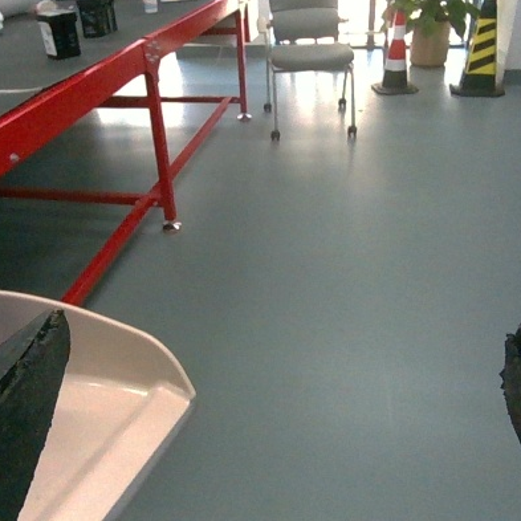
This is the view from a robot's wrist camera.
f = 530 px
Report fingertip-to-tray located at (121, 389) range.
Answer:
20.6 cm
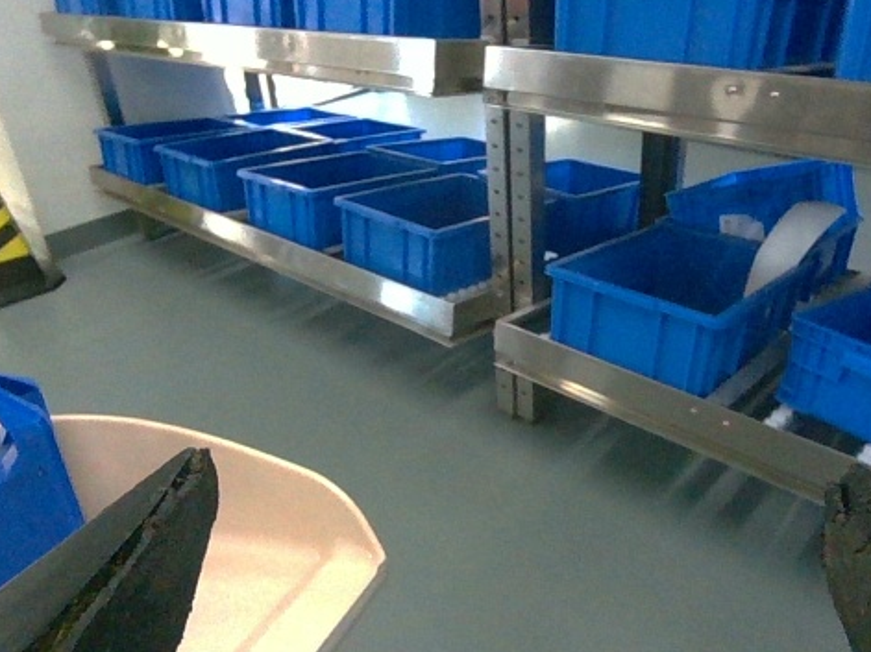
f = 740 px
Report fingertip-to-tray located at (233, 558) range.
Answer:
20.9 cm
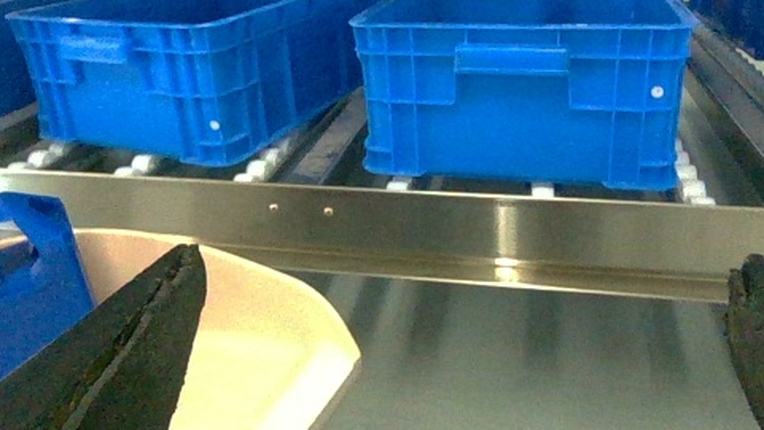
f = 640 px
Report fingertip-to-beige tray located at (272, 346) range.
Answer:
19.8 cm
